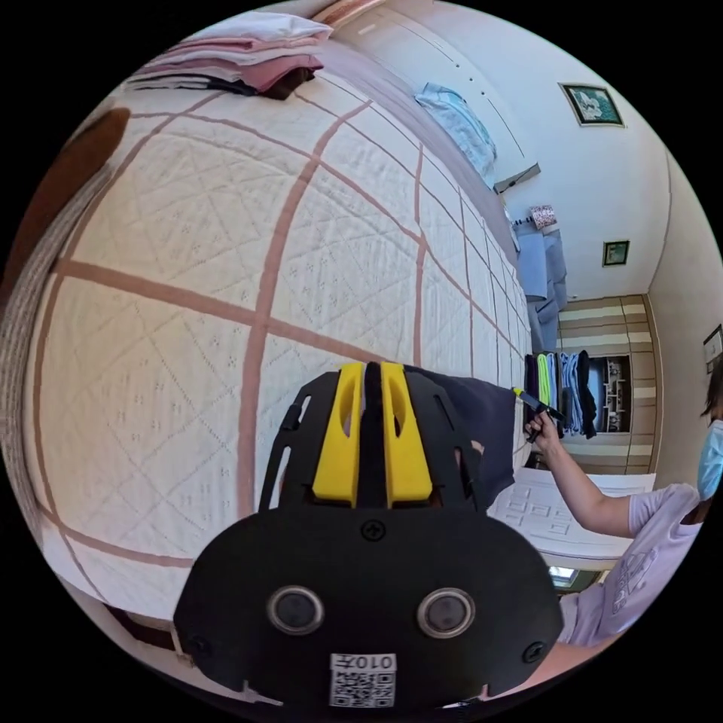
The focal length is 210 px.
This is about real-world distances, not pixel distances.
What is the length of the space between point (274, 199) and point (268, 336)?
0.11 metres

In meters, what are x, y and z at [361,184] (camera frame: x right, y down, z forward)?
(-0.003, -0.198, 0.177)

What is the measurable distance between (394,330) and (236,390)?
0.14 metres

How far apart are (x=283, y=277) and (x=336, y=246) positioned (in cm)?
5.8

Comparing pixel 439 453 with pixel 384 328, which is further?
pixel 384 328

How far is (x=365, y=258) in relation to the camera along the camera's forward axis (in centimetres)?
17.9

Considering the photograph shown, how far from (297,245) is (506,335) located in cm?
57.3

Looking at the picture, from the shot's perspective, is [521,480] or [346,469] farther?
[521,480]

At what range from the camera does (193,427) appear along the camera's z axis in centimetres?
9.4

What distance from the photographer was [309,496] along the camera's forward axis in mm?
62

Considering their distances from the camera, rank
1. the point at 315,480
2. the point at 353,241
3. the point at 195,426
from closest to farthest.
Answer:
the point at 315,480 < the point at 195,426 < the point at 353,241

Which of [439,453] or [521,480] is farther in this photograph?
[521,480]

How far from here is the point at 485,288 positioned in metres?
0.40

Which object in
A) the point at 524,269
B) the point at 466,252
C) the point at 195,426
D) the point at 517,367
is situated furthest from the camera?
the point at 524,269

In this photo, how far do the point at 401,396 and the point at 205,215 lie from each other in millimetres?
167

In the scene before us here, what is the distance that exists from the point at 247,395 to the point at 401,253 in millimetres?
206

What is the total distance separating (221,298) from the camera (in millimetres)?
106

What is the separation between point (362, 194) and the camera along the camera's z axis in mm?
177

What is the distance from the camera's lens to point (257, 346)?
12.1cm

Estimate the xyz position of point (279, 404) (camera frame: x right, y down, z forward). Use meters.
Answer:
(-0.054, 0.023, 0.128)

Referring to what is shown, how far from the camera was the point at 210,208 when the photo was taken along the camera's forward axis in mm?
94

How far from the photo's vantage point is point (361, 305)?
0.17 metres

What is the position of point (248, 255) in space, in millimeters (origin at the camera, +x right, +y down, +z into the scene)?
(-76, -75, 116)
